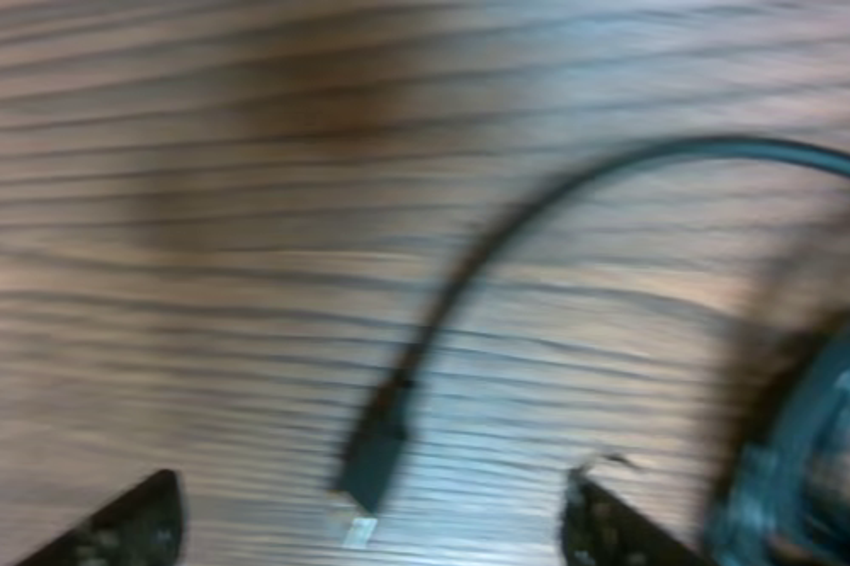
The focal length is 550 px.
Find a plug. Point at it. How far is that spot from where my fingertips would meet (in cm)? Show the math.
Where the fingertips would meet: at (373, 502), depth ≈ 9.5 cm
Plug: at (379, 441), depth ≈ 14.3 cm
Forward = object depth − fingertip depth = 14.3 − 9.5 = 4.8 cm
Right of the fingertips ≈ 0.1 cm
Down from the fingertips ≈ 0.1 cm
Distance = √(forward² + right² + down²) = √(4.8² + 0.1² + 0.1²) = 4.8 cm
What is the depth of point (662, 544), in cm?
6.9
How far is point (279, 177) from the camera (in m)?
0.118
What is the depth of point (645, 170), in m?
0.111
